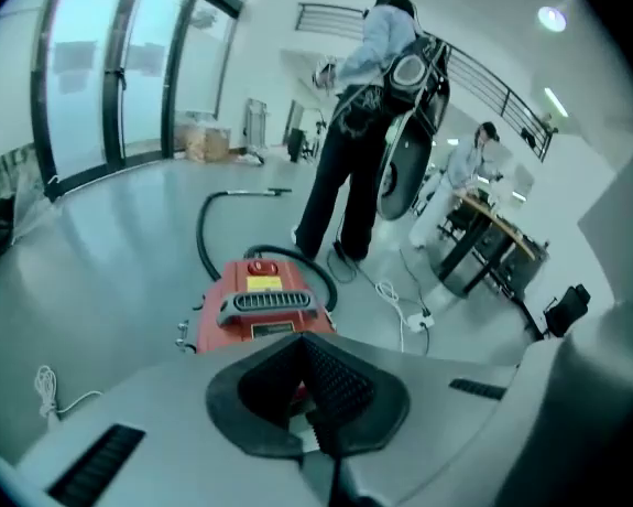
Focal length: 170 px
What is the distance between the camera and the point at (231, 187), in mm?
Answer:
Maybe 1534 millimeters.
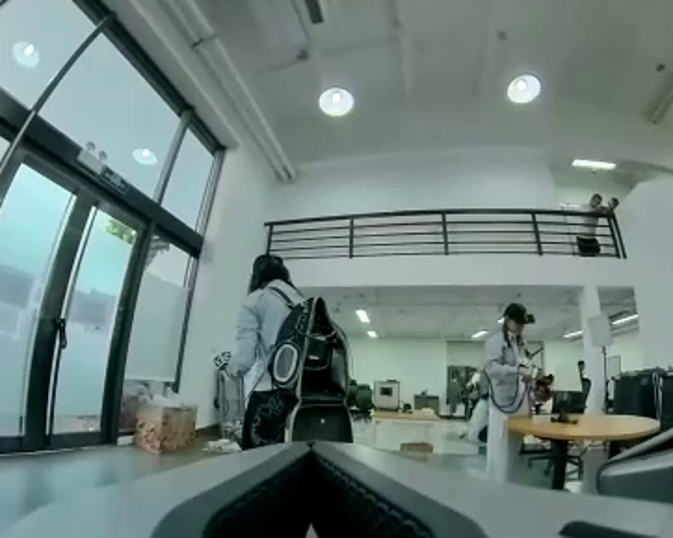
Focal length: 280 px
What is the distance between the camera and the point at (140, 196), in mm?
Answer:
Maybe 2698 millimeters.
